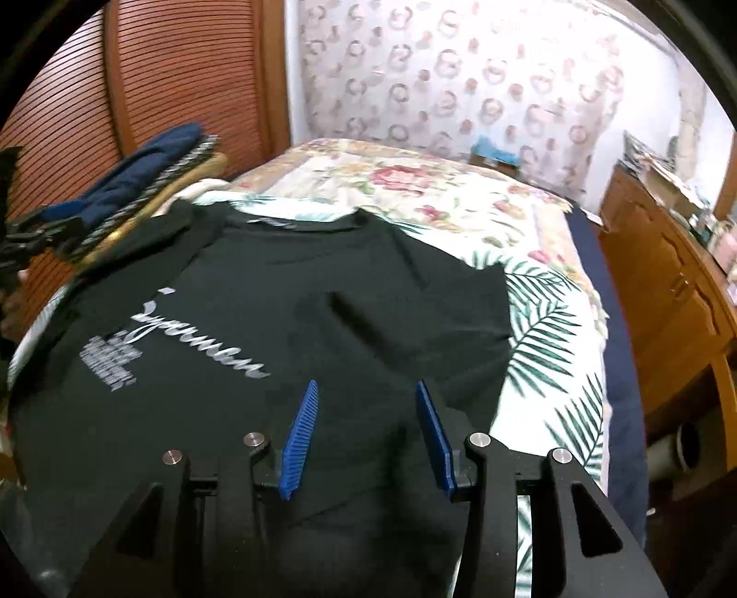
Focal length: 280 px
A string stretched from the palm-leaf sheet located at (543, 322) to point (517, 210) would measure 89 centimeters.
The range from the camera to the palm-leaf sheet located at (543, 322) is 21 centimeters.
For point (517, 210) versus point (453, 484), the deeper object is point (517, 210).
The estimated distance from point (453, 484) to point (402, 534) is 9 centimeters.
The distance from point (560, 449) to point (187, 117) is 119 centimeters.
Checking point (332, 308) against point (187, 117), the farther from the camera turns out to be point (187, 117).
Measured from the camera, point (460, 537) is 11 centimeters away.
